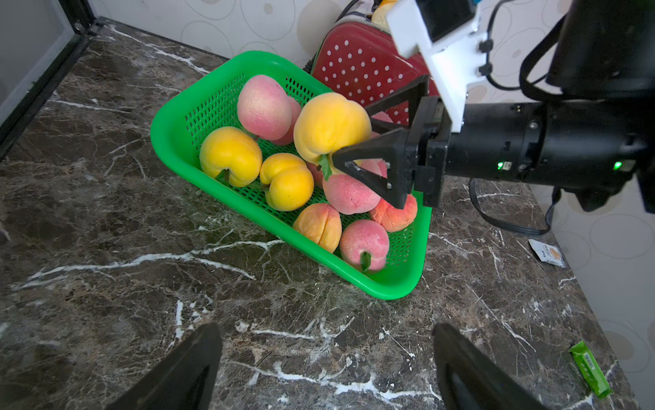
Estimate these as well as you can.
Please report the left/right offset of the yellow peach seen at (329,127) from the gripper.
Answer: right 0.005 meters
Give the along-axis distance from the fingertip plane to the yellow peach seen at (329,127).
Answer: 0.165 meters
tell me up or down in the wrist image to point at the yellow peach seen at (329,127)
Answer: up
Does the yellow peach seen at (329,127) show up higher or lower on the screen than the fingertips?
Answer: higher
